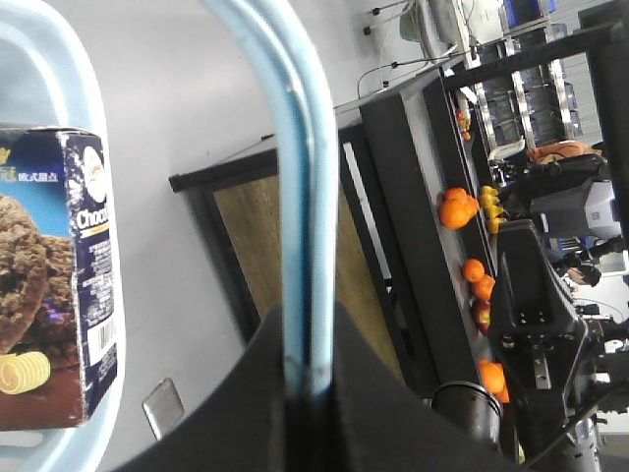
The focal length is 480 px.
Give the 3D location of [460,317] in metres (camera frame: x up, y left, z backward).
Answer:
(-0.247, -0.380, -1.173)

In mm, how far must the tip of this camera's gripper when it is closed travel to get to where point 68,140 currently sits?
129

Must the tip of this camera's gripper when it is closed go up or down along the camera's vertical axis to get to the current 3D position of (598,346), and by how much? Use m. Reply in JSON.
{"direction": "down", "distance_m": 0.063}

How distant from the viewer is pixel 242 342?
1620mm

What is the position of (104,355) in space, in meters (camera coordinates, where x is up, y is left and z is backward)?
(-0.061, 0.085, -0.211)

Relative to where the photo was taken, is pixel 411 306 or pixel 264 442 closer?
pixel 264 442

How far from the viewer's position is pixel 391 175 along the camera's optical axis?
1120mm

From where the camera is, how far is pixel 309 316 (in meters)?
0.084

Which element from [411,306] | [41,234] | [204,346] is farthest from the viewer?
[204,346]

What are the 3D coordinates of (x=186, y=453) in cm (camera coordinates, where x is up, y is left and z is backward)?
(-3.2, 1.5, -6.5)

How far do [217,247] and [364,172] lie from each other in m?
0.633

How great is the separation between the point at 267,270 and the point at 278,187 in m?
0.265

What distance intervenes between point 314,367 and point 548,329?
31.1cm

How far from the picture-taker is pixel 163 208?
1.423 meters

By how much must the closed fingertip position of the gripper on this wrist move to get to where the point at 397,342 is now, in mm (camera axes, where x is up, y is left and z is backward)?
(-321, -260, -1212)

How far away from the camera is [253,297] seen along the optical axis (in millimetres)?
1488

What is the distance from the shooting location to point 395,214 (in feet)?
3.765

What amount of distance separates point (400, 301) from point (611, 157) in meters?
0.683

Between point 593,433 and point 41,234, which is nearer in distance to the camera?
point 41,234

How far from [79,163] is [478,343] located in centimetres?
149.5

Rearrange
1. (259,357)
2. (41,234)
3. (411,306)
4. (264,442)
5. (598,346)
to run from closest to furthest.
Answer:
(264,442) < (259,357) < (41,234) < (598,346) < (411,306)

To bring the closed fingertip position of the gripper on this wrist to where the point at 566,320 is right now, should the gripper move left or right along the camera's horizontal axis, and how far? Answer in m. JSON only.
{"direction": "right", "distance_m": 0.178}

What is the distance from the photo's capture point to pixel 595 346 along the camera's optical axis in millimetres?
347

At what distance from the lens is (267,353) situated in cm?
9.7

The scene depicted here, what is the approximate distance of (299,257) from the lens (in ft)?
0.276

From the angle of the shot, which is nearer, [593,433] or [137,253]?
[593,433]

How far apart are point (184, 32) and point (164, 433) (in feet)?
4.158
